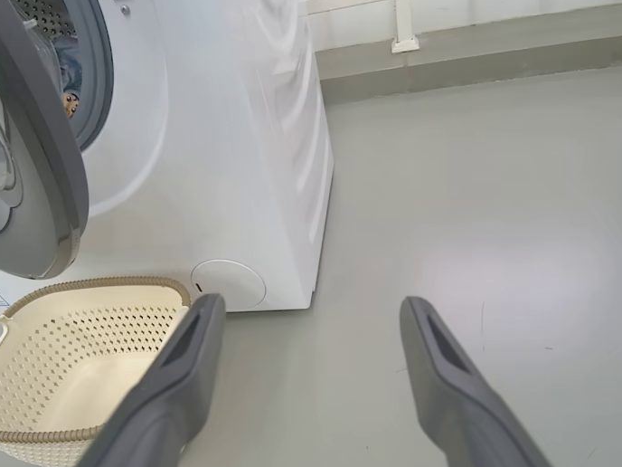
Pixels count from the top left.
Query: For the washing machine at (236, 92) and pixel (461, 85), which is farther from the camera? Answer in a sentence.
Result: Of the washing machine at (236, 92) and pixel (461, 85), the more distant from the viewpoint is pixel (461, 85).
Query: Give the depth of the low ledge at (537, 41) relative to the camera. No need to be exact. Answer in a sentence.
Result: The image puts the low ledge at (537, 41) at a depth of 45 in.
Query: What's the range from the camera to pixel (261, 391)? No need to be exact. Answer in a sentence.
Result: Measured from the camera, pixel (261, 391) is 22 in away.
